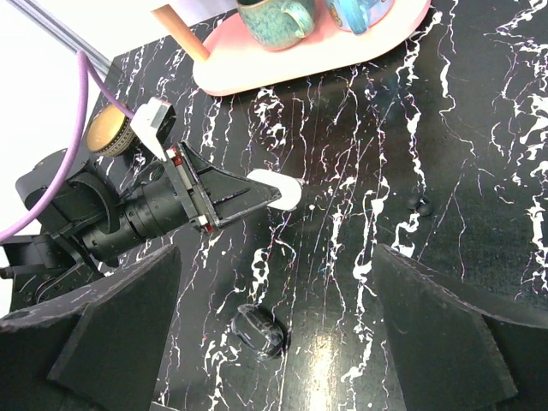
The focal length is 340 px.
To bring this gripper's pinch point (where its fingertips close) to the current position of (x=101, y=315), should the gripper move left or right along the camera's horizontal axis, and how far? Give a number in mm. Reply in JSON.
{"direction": "left", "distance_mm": 43}

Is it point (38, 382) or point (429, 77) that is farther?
point (429, 77)

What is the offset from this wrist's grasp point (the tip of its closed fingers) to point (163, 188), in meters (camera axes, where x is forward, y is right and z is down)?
(0.200, -0.117, -0.041)

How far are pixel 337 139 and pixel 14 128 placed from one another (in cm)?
67.7

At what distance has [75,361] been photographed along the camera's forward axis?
74mm

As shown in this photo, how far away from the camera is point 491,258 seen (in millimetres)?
307

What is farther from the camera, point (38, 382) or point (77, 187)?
point (77, 187)

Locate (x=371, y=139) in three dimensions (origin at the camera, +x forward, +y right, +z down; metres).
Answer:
(0.414, 0.116, -0.085)

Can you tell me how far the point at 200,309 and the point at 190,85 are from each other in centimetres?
42.9

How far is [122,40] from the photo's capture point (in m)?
0.803

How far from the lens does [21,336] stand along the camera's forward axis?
0.059 m

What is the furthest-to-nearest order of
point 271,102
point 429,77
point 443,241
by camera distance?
point 271,102, point 429,77, point 443,241

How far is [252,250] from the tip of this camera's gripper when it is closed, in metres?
0.289

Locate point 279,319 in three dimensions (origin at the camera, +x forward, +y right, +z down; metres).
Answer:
(0.382, 0.002, 0.126)

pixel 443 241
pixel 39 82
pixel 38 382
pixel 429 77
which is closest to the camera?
pixel 38 382

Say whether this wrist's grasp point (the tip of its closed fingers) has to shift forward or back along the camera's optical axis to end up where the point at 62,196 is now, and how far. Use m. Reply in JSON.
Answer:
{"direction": "forward", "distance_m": 0.143}

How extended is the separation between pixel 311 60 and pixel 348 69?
0.054 m

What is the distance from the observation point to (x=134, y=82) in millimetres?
752

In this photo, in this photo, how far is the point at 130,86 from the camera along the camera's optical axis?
754 millimetres

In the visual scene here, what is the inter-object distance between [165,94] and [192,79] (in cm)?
6.8

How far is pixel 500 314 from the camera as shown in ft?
0.233

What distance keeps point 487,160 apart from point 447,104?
84mm

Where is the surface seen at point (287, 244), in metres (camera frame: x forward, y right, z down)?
(0.414, 0.012, 0.043)

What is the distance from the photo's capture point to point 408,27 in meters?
0.419

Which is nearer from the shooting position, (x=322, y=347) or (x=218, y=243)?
(x=322, y=347)

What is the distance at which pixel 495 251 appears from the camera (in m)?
0.308

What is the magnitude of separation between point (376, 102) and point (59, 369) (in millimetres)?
436
